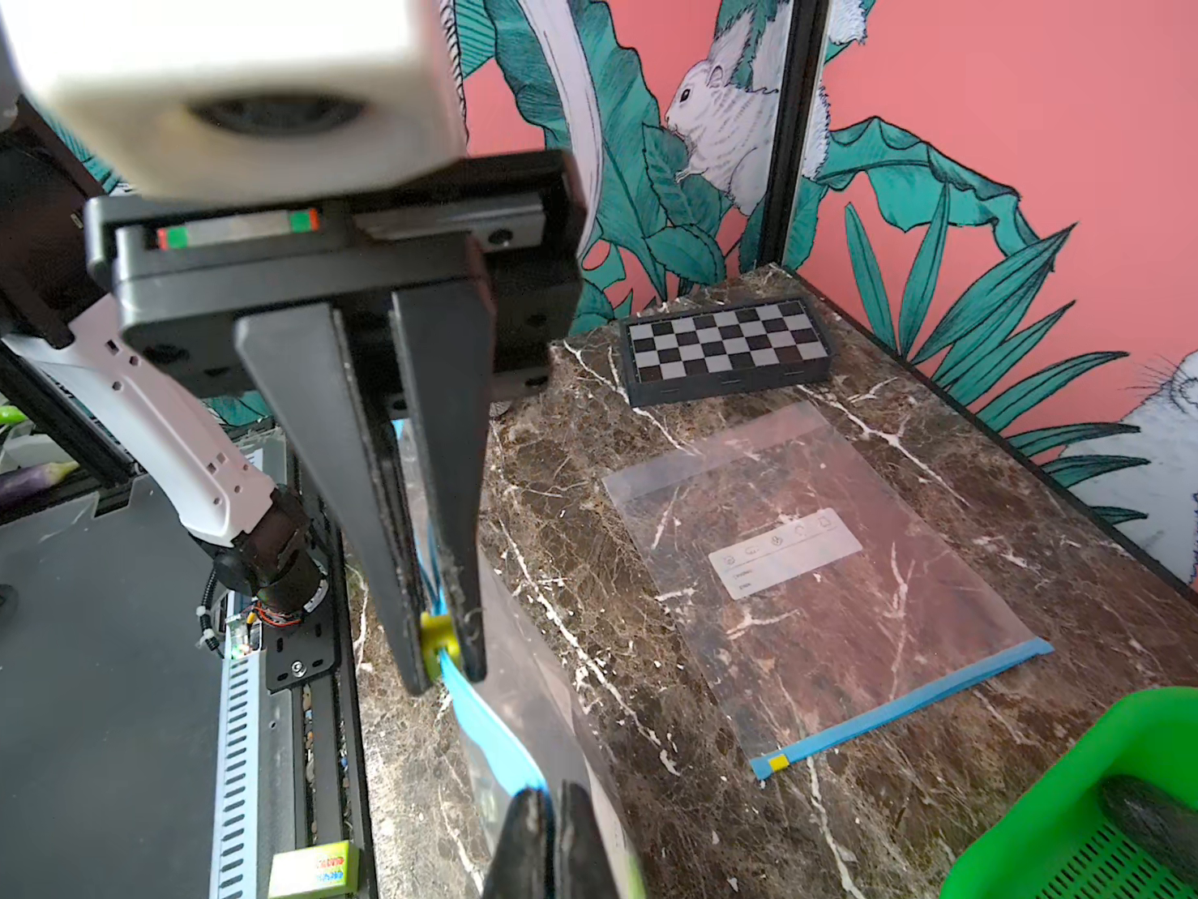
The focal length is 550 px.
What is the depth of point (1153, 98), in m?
0.414
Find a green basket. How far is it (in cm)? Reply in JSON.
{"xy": [1050, 886], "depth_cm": 36.3}
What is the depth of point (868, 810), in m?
0.406
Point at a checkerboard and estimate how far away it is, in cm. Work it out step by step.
Location: (731, 349)
Opposite edges: (622, 364), (822, 337)
Apparent size = √((822 - 622)² + (364 - 337)²) = 202 px
Real size ≈ 24.2 cm
Distance from the camera = focal length · real size / apparent size = 550 · 24.2 / 202 = 65.9 cm
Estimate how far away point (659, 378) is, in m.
0.664
